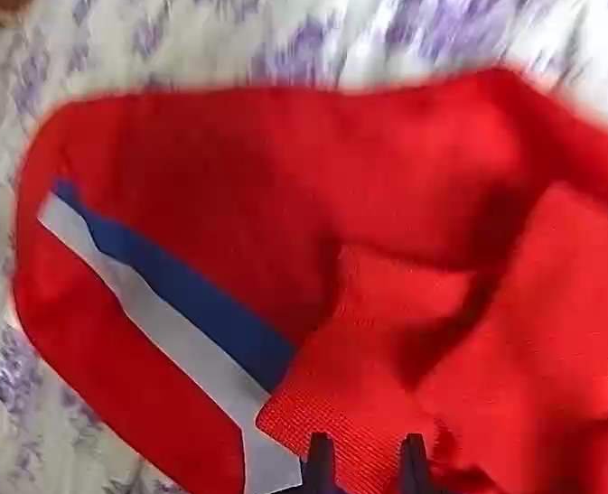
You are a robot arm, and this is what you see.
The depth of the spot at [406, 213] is 19.4cm.
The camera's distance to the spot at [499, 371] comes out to 14.5cm.
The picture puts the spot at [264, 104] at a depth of 22.8cm.
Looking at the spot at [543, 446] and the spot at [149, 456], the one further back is the spot at [149, 456].
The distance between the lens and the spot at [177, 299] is 23.5cm.
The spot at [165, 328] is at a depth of 23.4cm.
